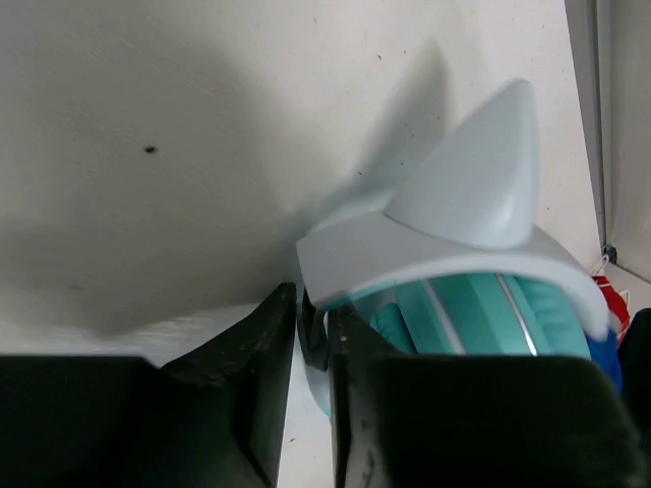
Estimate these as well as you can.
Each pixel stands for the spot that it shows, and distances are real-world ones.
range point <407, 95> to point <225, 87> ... 6.7 cm
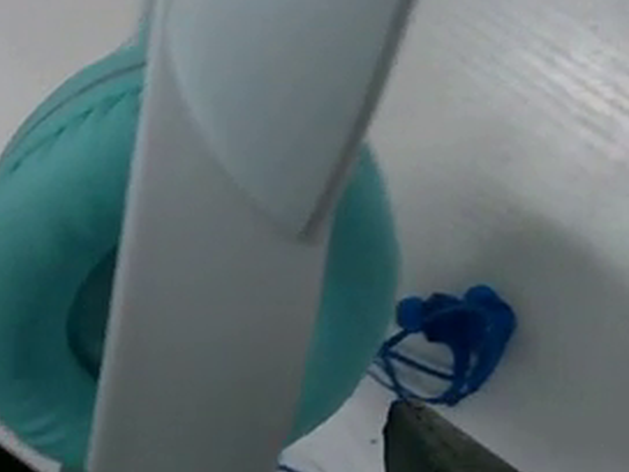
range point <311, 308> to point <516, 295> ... 17.5 cm
